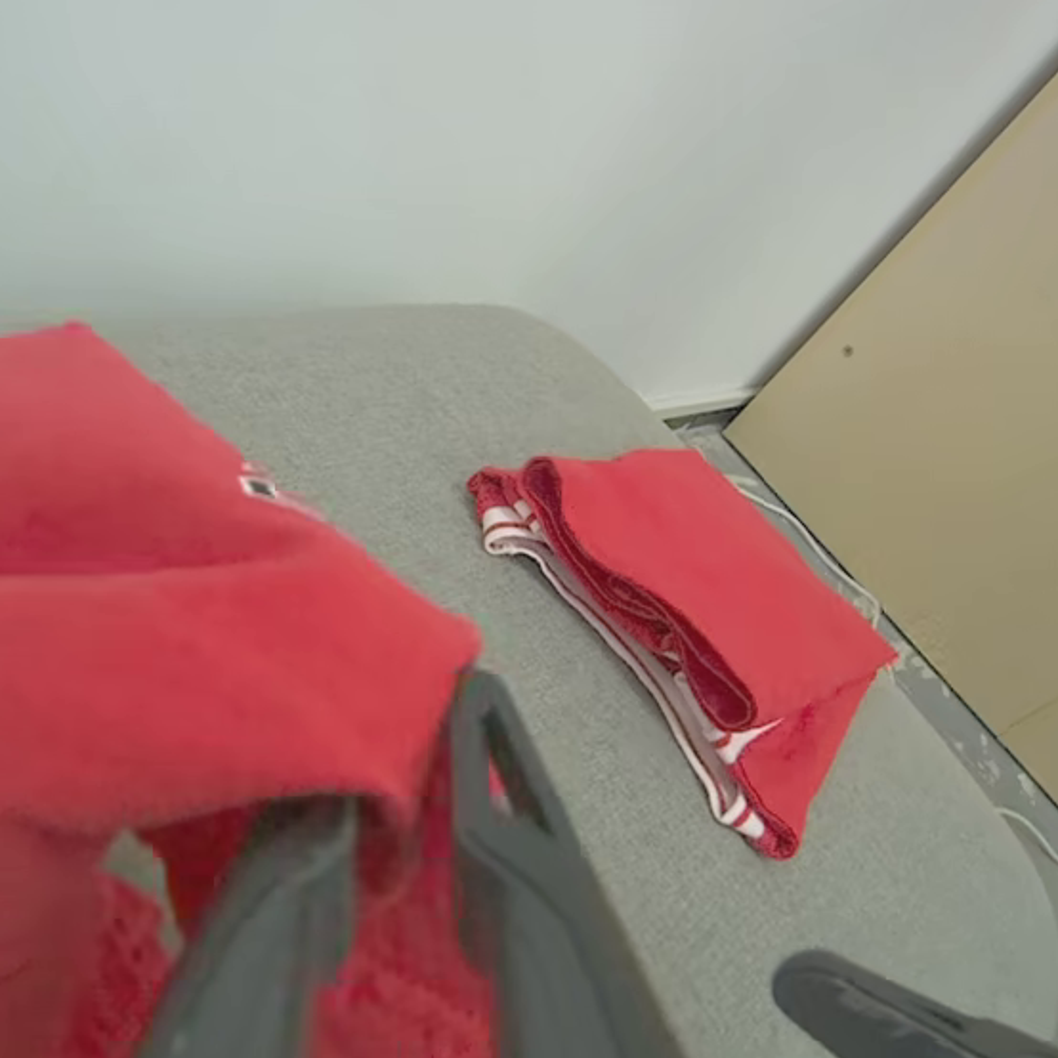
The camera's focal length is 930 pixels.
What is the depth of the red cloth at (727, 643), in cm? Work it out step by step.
True size ≈ 17.2 cm
Edges: (569, 458), (832, 765)
Size in the image = √((832 - 569)² + (765 - 458)²) = 404 px
Distance = focal length · true size / size in the image = 930 · 17.2 / 404 = 39.6 cm
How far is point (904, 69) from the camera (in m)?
0.833
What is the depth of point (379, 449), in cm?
40.7
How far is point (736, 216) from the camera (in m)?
0.875
